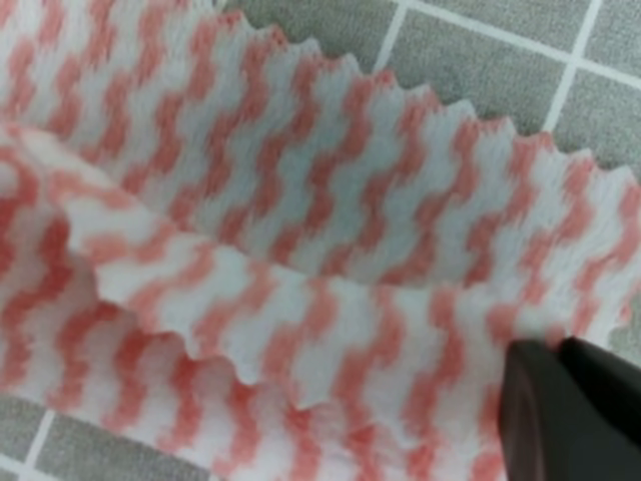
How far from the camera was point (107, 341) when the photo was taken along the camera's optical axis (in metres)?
0.152

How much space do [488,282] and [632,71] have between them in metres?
0.065

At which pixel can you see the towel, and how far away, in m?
(300,230), 0.161 m

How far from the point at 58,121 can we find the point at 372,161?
0.277 feet

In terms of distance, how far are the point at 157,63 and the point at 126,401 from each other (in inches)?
3.47

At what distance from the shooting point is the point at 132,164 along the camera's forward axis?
0.537ft

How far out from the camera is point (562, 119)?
0.155 meters

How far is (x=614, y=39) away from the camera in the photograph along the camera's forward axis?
157 mm

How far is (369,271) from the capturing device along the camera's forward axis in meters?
0.157

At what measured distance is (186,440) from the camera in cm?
15.0

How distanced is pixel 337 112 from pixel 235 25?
0.117ft

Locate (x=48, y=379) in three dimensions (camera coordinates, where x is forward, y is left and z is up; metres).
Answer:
(0.154, 0.066, -0.030)

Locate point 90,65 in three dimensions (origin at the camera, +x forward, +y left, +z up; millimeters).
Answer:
(164, 59, 51)

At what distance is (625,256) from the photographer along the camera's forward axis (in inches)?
5.91

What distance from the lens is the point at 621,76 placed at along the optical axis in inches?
6.11
